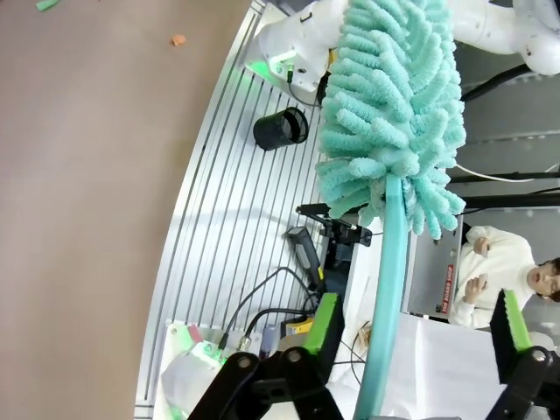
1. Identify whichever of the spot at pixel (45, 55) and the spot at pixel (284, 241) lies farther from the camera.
The spot at pixel (284, 241)
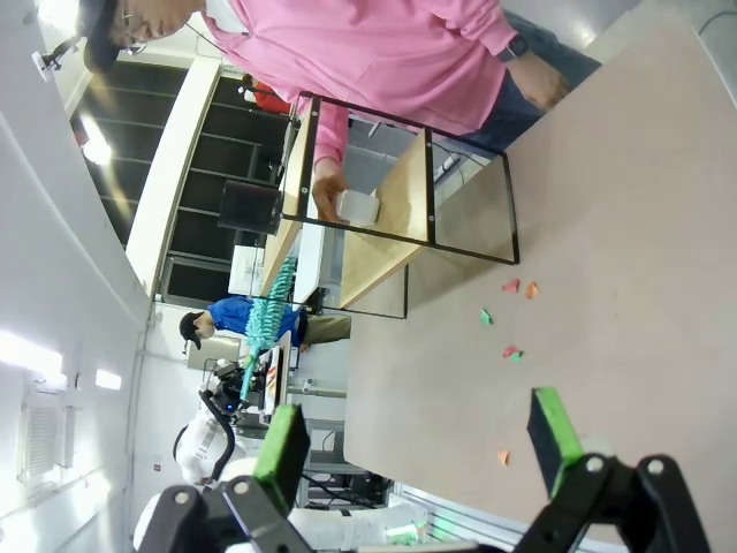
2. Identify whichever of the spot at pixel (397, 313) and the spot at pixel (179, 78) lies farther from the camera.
The spot at pixel (179, 78)
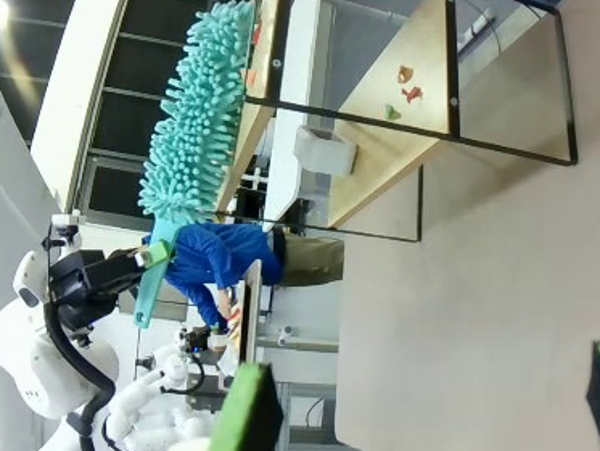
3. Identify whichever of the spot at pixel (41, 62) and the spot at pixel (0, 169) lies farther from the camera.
The spot at pixel (41, 62)
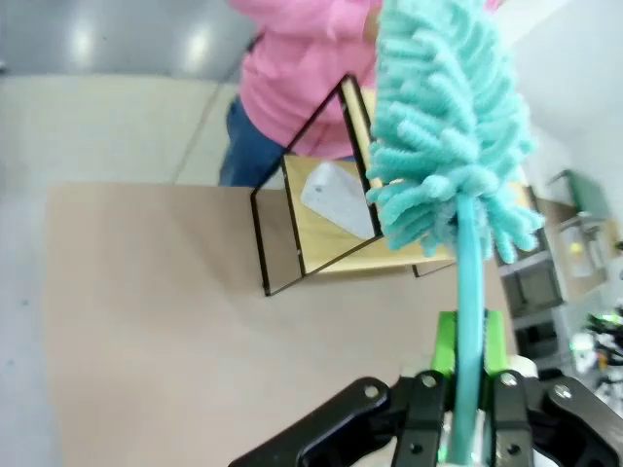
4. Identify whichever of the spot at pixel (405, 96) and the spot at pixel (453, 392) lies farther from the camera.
The spot at pixel (405, 96)
